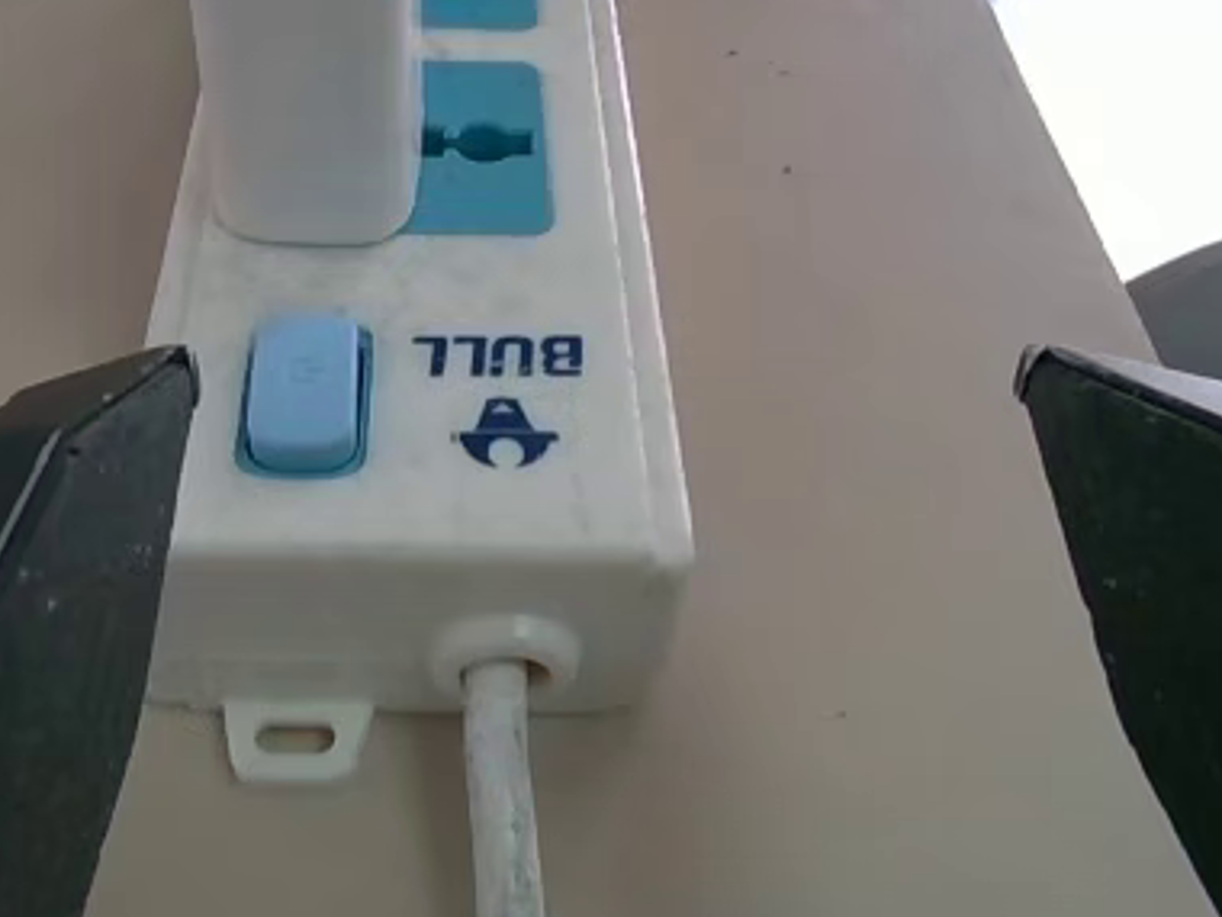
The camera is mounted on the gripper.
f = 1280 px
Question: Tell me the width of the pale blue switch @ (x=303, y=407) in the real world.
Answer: Around 0.5 inches, I'd say.

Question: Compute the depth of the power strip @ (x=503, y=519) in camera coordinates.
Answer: 4.9 inches, roughly.

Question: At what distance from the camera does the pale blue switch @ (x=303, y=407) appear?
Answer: 5.0 inches from the camera.

